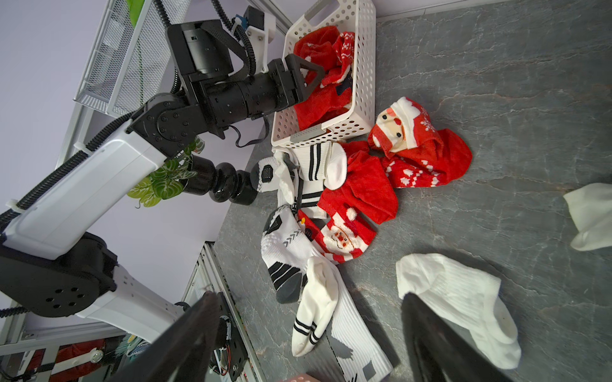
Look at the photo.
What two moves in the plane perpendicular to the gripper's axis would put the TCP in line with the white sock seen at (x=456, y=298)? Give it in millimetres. 168mm to the right / 128mm down
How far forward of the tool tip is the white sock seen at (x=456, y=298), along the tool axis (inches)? 4.1in
